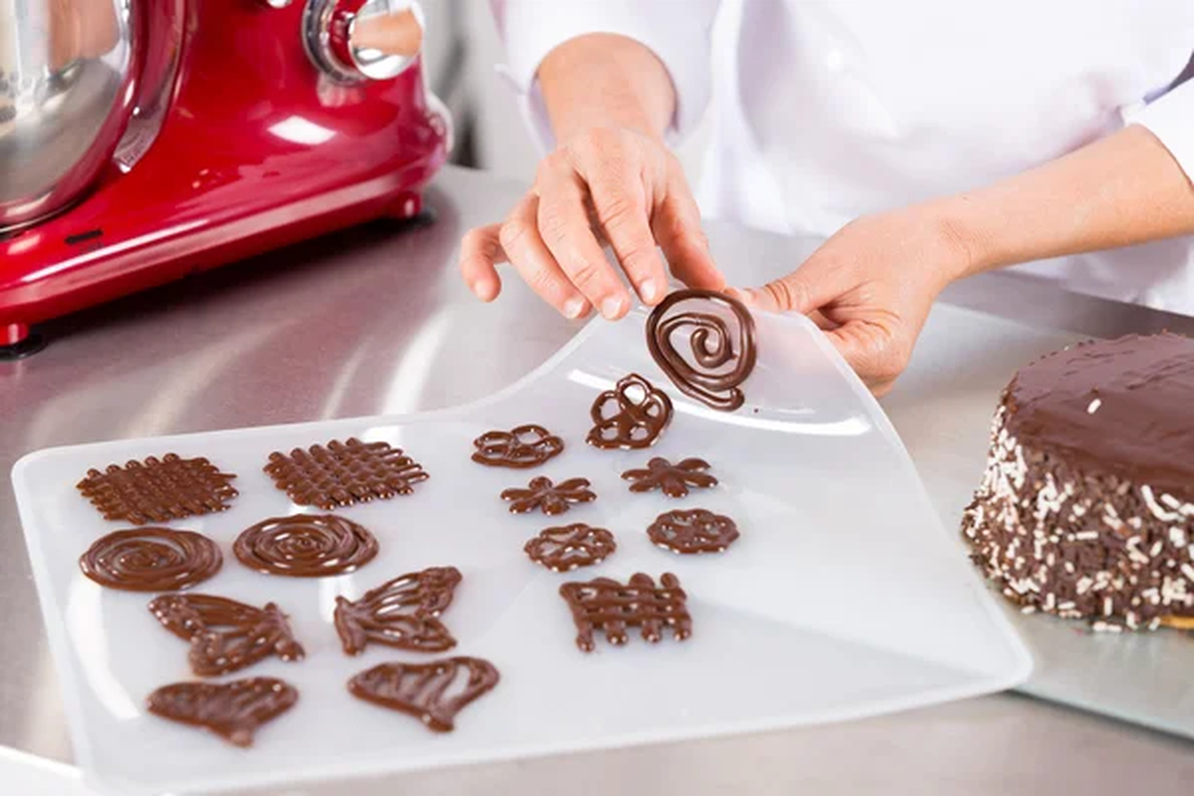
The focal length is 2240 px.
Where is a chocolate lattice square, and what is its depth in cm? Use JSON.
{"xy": [345, 472], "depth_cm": 86.5}
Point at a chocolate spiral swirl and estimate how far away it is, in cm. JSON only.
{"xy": [305, 546], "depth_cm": 81.4}
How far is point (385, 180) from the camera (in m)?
1.11
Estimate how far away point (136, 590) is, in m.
0.79
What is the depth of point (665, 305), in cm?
93.3
